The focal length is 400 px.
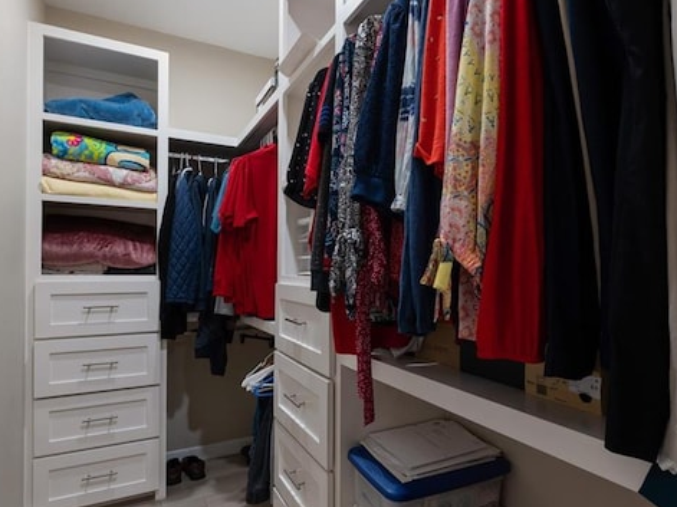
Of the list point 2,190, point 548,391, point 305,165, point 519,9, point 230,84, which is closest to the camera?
point 519,9

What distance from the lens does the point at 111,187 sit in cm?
189

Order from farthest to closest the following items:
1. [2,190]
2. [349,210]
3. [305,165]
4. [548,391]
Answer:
[2,190] → [305,165] → [349,210] → [548,391]

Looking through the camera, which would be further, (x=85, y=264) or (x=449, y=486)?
(x=85, y=264)

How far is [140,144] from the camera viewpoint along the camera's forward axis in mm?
2093

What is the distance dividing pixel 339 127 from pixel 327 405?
0.70 meters

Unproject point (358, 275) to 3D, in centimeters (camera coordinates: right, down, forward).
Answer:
(4, 4, 78)

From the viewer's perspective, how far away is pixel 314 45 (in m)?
1.25

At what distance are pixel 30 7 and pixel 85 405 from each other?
5.88 feet

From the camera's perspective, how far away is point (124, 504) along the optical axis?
72.8 inches

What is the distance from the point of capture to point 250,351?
2.52 meters

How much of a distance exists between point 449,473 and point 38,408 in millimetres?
1726

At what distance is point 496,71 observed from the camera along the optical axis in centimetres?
51

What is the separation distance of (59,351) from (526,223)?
1.96 meters

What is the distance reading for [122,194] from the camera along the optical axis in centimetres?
189

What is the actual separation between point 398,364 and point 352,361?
13cm

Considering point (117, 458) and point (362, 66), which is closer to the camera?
point (362, 66)

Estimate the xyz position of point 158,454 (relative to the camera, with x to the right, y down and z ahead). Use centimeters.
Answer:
(-86, 97, 189)

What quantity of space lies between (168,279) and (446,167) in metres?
1.64

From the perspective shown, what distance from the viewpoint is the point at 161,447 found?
74.8 inches

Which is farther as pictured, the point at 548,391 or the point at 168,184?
the point at 168,184

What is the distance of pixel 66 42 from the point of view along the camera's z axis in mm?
1874

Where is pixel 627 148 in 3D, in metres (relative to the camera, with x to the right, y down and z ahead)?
(0.27, -0.10, 0.36)
